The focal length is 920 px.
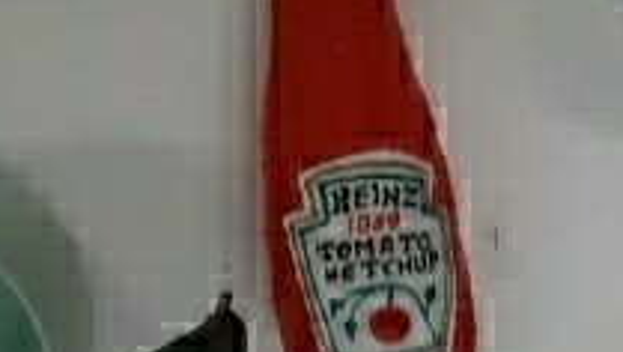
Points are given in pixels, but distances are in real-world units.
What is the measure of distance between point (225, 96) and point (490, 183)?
0.352 ft

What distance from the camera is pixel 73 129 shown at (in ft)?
1.152

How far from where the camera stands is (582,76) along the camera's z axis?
0.363m

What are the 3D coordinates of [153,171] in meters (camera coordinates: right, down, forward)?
(-0.061, -0.002, 0.352)

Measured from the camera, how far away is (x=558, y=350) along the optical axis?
348 millimetres

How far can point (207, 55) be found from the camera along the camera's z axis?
357 mm

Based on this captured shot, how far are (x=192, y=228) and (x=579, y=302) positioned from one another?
14.9 cm

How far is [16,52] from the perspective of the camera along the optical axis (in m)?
0.350

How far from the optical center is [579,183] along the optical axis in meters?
0.357

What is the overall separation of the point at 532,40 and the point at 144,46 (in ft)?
0.496

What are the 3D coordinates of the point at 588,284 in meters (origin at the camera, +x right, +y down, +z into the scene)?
(0.105, 0.041, 0.352)

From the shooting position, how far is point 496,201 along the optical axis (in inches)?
13.91

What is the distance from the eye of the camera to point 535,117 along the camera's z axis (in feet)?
1.178

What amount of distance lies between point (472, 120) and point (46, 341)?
181 mm

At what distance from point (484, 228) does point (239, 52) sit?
11.6 cm

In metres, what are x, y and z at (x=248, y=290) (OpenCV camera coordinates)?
(-0.024, 0.043, 0.347)

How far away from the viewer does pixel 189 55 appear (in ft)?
1.170

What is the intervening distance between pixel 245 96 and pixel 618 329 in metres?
0.166
